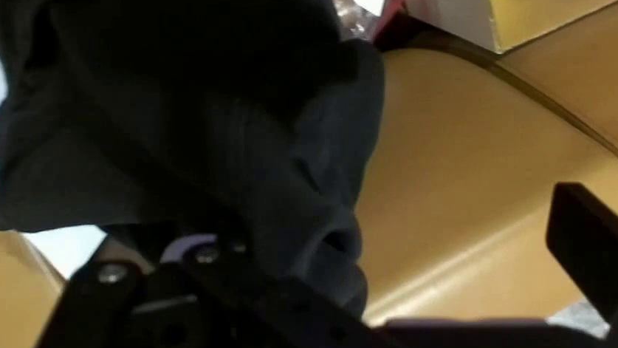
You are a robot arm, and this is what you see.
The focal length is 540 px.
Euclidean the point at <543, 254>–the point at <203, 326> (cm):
51.7
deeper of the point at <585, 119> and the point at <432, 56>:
point at <432, 56>
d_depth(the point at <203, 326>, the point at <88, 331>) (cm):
2.5
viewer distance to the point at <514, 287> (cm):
55.9
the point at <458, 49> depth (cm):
75.6
